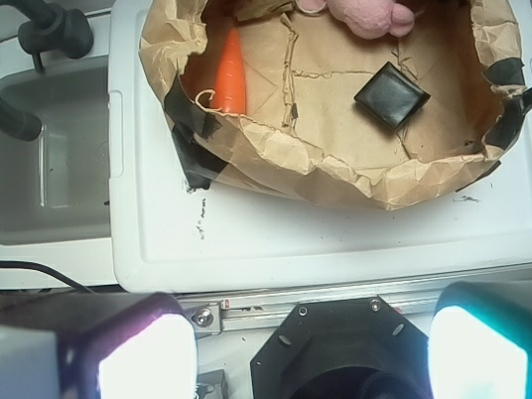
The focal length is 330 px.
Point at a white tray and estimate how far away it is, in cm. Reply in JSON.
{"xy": [328, 237], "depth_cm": 29.1}
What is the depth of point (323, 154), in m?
0.180
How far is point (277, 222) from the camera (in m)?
0.294
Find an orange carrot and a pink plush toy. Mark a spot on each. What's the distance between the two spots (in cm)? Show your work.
Orange carrot: pixel (229, 73), depth ≈ 28.5 cm
Pink plush toy: pixel (362, 6), depth ≈ 26.7 cm
Difference in the image plane ≈ 12.5 cm
Depth difference = 28.5 − 26.7 = 1.8 cm
Distance = √(difference in the image plane² + depth difference²) = √(12.5² + 1.8²) = 12.6 cm
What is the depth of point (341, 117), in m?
0.301
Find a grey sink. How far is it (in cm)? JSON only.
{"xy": [54, 153], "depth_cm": 31.4}
